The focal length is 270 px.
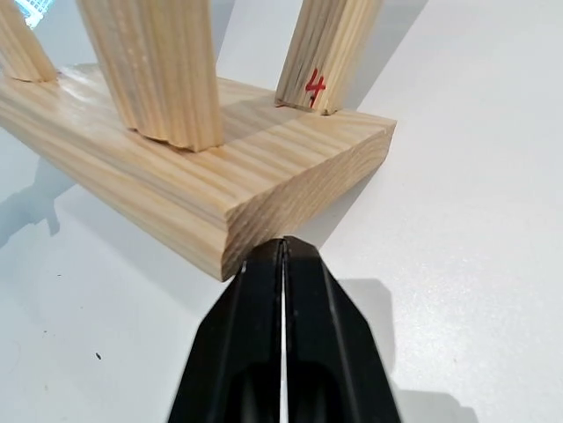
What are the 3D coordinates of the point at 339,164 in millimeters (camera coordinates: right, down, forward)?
(25, -27, 116)

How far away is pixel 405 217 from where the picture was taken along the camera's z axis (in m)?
0.155

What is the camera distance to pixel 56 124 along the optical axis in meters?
0.114

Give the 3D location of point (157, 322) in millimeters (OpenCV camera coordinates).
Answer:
(-91, 70, 196)

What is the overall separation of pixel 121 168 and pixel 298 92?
0.342 feet

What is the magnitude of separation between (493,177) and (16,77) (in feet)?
0.960

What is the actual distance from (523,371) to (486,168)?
3.99 inches

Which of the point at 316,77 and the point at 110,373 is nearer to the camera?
the point at 316,77

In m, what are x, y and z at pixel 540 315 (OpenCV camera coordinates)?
(0.119, 0.040, 0.121)

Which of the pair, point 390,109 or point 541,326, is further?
point 390,109

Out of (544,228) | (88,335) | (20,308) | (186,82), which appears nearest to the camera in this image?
(186,82)

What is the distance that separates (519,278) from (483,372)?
1.87 inches

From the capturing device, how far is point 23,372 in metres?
0.232

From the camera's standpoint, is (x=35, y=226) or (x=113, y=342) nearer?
(x=113, y=342)

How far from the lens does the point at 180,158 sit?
93 mm

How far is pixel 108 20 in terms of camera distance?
8.0 cm

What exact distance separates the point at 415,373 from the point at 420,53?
0.200 meters

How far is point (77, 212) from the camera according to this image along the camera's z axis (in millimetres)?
271

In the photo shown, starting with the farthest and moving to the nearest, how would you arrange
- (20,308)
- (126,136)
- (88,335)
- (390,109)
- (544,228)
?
(20,308) → (88,335) → (390,109) → (544,228) → (126,136)

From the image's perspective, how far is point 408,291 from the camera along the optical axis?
0.143 meters

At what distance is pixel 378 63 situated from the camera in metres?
0.193

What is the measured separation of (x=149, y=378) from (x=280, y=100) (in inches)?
7.97

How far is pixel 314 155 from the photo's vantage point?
0.347ft
